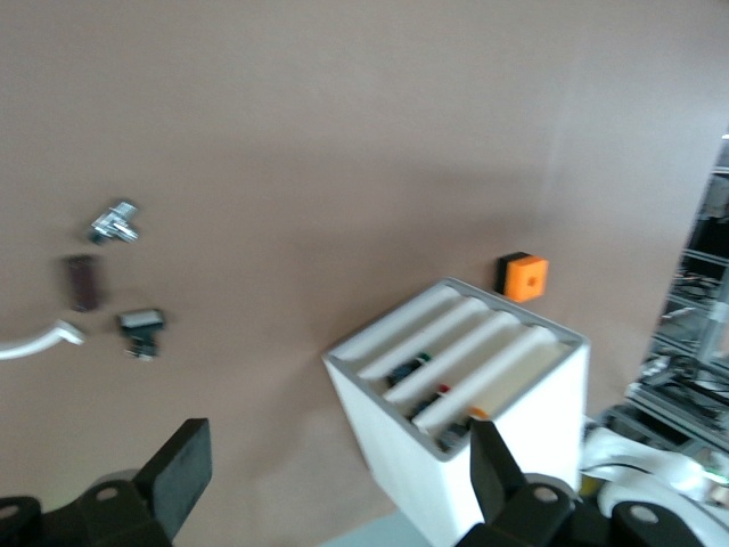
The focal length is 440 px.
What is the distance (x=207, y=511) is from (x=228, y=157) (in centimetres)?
56.6

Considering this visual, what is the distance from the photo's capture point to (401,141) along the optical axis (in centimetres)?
68.4

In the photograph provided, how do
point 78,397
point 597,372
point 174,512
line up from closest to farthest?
point 174,512
point 78,397
point 597,372

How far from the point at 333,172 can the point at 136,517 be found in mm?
581

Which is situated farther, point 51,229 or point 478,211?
point 478,211

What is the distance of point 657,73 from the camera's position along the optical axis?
39.07 inches

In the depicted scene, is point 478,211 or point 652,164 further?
point 652,164

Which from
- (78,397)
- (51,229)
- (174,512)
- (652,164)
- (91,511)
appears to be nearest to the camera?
(91,511)

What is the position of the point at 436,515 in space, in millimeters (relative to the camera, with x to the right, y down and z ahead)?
(101, 348, 643)

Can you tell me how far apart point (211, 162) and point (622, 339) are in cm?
131.6

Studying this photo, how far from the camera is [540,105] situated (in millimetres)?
824

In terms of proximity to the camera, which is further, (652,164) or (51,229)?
(652,164)

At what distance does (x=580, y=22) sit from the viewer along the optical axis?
807 mm

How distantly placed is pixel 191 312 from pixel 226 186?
0.579 feet

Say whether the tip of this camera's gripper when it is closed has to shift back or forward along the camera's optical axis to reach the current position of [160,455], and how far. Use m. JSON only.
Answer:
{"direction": "back", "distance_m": 0.040}

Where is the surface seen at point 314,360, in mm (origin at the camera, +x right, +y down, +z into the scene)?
(-88, 137, 735)

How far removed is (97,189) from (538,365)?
60.6cm

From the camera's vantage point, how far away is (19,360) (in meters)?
0.504

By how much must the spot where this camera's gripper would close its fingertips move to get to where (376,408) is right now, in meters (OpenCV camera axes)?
(0.022, 0.120, 0.455)

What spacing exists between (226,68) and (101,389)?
0.430 meters

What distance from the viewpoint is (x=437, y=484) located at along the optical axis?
561mm

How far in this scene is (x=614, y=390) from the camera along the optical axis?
1.455m

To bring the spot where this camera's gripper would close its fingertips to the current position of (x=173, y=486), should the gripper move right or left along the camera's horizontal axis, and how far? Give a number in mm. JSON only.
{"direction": "left", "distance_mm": 44}

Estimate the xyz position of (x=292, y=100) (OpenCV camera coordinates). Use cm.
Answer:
(-9.9, -23.1, 57.2)

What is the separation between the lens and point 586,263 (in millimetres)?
1095

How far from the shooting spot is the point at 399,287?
2.570ft

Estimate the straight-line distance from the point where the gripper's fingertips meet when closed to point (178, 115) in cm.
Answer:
47.4
